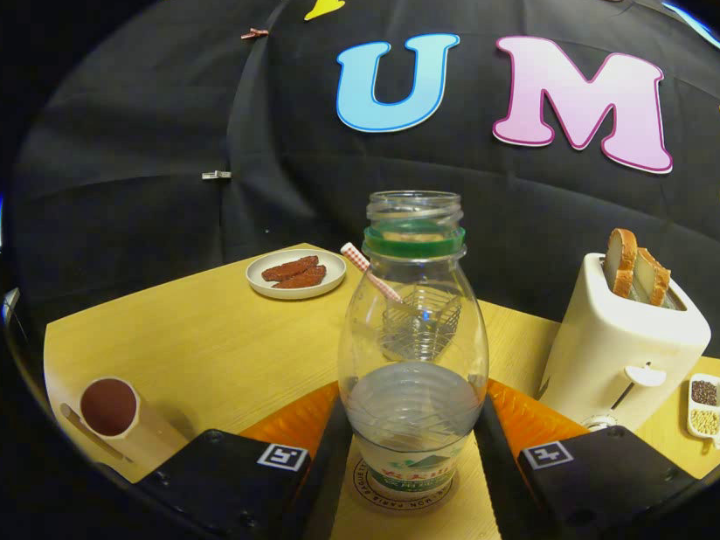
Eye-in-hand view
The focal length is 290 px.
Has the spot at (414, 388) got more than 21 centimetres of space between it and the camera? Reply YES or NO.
NO

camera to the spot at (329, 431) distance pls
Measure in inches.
3.7

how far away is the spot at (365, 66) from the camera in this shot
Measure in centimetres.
52.7

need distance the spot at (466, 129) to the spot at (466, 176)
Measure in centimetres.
10.8

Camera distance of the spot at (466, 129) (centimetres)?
45.1

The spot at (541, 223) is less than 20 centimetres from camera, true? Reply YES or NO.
NO

